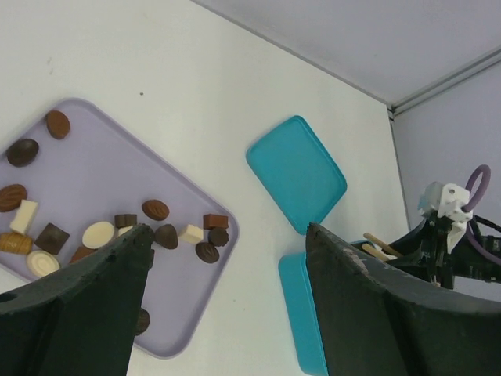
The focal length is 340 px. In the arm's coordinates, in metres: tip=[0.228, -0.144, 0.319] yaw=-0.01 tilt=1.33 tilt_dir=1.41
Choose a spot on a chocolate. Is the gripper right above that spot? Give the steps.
Chocolate: pixel (52, 239)
Going straight down, the gripper lands at: (89, 294)
Offset right in the picture ≈ -0.050 m
Offset up in the picture ≈ 0.054 m
Picture right, in the arm's axes = (cos(yaw), sin(yaw)) = (cos(-0.01), sin(-0.01)) = (1.000, -0.010)
Picture up, in the arm's axes = (-sin(yaw), cos(yaw)) = (0.010, 1.000)
Move = offset right · picture right + offset up · picture up = -0.050 · (1.000, -0.010) + 0.054 · (0.010, 1.000) = (-0.049, 0.054) m
Goal = tip + move = (0.228, -0.144) + (-0.049, 0.054) = (0.179, -0.090) m
Distance to move = √((-0.049)² + 0.054²) = 0.073 m
Lined up (within 0.02 m)? 0.073 ≥ 0.02, so no
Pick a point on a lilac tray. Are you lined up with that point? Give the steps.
Lilac tray: pixel (95, 172)
Going straight down, the gripper lands at: (89, 294)
Offset right in the picture ≈ -0.014 m
Offset up in the picture ≈ 0.148 m
Picture right, in the arm's axes = (cos(yaw), sin(yaw)) = (cos(-0.01), sin(-0.01)) = (1.000, -0.010)
Picture up, in the arm's axes = (-sin(yaw), cos(yaw)) = (0.010, 1.000)
Move = offset right · picture right + offset up · picture up = -0.014 · (1.000, -0.010) + 0.148 · (0.010, 1.000) = (-0.013, 0.148) m
Goal = tip + move = (0.228, -0.144) + (-0.013, 0.148) = (0.215, 0.004) m
Distance to move = √((-0.013)² + 0.148²) = 0.149 m
Lined up (within 0.02 m)? 0.149 ≥ 0.02, so no
